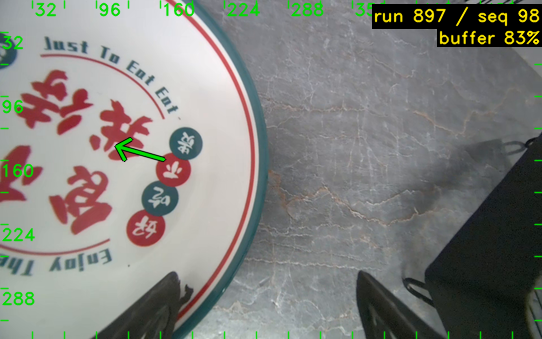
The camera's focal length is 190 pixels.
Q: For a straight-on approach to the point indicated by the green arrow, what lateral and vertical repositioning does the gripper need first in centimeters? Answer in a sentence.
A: Aligning the claw with the point indicated by the green arrow in the gripper's own frame takes 8.3 cm left and 5.3 cm up.
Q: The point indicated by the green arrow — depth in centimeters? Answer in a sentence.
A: By my estimate, the point indicated by the green arrow is 10.3 cm from the camera.
